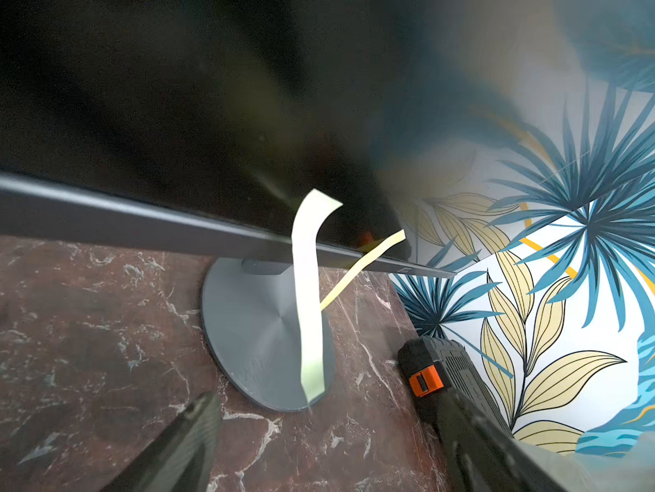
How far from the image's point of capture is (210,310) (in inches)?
10.65

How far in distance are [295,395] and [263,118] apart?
295mm

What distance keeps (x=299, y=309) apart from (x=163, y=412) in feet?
0.60

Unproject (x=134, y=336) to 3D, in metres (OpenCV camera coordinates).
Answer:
(-0.153, 0.068, 0.220)

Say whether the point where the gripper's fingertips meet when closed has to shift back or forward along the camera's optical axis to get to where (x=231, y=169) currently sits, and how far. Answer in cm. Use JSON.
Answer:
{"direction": "back", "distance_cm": 2.7}

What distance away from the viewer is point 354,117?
0.229ft

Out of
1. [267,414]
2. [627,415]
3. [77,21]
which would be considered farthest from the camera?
[627,415]

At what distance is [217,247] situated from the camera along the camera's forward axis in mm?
91

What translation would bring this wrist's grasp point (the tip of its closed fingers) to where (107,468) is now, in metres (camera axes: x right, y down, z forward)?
(-0.136, 0.077, 0.074)

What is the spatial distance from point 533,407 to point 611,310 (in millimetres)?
254

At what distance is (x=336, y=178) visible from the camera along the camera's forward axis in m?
0.09

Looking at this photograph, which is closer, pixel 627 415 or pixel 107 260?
pixel 107 260

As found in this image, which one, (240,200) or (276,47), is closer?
(276,47)

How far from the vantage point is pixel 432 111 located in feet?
0.27

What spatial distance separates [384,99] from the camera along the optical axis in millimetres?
69

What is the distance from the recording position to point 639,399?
51.7 centimetres

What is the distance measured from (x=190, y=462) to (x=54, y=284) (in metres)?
0.20

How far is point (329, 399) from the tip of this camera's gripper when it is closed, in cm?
28.3

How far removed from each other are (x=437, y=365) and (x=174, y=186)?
541 millimetres

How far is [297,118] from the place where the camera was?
63 millimetres

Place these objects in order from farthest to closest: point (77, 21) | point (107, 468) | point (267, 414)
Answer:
point (267, 414) → point (107, 468) → point (77, 21)

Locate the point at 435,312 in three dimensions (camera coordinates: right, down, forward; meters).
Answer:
(0.310, 0.179, 0.786)

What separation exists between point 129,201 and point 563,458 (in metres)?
0.31

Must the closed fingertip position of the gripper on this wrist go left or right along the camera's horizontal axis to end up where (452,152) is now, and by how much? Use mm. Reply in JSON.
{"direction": "right", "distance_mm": 49}

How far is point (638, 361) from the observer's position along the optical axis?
0.53 meters

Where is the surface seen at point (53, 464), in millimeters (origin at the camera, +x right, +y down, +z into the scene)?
(-152, 114, 154)

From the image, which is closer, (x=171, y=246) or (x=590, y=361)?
(x=171, y=246)
